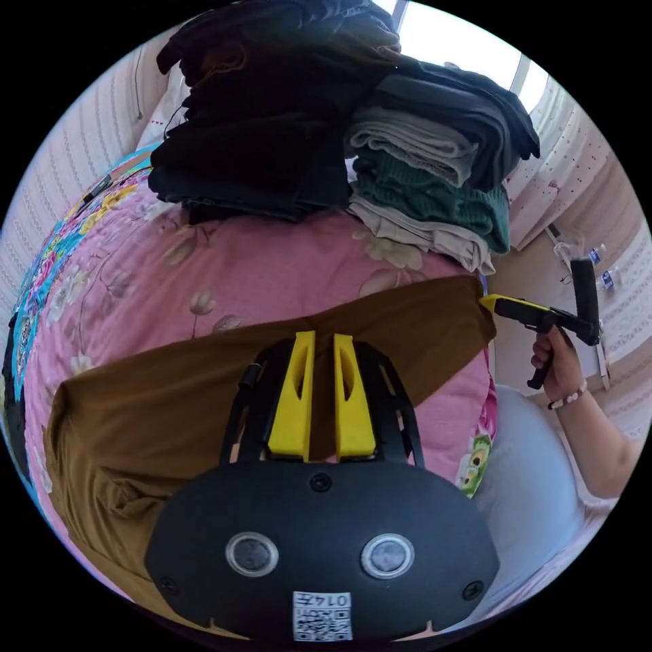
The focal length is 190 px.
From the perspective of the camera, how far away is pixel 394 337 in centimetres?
19.9

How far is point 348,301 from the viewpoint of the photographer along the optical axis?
0.679 feet

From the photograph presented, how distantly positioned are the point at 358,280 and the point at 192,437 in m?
0.241

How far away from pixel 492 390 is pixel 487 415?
0.057 m

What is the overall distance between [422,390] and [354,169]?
1.237ft

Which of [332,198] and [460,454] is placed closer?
[460,454]

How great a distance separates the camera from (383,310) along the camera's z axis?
8.29 inches

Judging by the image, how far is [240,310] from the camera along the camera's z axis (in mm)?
183

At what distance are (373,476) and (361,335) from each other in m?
0.156

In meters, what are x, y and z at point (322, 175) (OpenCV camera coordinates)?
(-0.010, -0.210, 0.205)

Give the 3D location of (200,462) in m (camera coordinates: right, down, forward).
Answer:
(-0.114, 0.115, 0.122)

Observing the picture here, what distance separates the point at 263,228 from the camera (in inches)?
9.34

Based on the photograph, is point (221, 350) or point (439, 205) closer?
point (221, 350)

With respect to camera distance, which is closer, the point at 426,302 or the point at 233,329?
the point at 233,329

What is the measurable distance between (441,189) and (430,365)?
0.255 metres

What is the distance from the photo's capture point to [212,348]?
0.165 m

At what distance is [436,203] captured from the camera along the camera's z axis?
0.739ft

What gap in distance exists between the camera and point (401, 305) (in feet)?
0.709

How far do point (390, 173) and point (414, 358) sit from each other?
0.278m

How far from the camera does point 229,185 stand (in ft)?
0.597

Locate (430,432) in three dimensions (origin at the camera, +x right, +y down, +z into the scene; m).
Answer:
(0.103, 0.102, 0.163)
